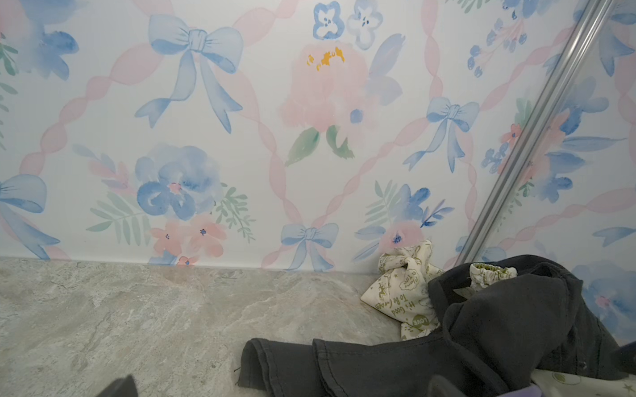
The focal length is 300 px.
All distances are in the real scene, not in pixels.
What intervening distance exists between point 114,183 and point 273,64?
1.099 feet

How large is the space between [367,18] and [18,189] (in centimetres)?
64.8

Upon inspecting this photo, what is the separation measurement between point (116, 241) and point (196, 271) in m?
0.154

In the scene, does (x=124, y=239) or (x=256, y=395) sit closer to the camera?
(x=256, y=395)

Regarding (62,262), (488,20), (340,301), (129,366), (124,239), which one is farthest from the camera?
(488,20)

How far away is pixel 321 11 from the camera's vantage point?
541 mm

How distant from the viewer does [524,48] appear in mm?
749

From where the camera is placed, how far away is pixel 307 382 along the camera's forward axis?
0.386 m

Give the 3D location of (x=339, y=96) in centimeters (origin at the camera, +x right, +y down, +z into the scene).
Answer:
(3.7, -18.2, 60.9)

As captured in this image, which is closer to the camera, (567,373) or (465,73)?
(567,373)

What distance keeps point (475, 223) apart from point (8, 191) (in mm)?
1047

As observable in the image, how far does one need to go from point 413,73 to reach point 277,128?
0.304 meters

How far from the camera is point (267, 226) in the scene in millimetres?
632

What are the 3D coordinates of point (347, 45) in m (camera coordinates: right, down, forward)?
(0.048, -0.259, 0.581)

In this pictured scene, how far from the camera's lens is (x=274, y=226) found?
2.097 ft

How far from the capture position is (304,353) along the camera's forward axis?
0.420m

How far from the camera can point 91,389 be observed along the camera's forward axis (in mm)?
294

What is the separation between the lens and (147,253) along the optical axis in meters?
0.537

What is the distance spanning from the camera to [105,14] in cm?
40.9

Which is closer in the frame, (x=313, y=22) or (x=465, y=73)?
(x=313, y=22)

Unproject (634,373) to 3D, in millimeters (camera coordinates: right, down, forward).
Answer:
(258, 136, 274)

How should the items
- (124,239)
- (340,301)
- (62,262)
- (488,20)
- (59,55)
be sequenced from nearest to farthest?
1. (59,55)
2. (62,262)
3. (124,239)
4. (340,301)
5. (488,20)
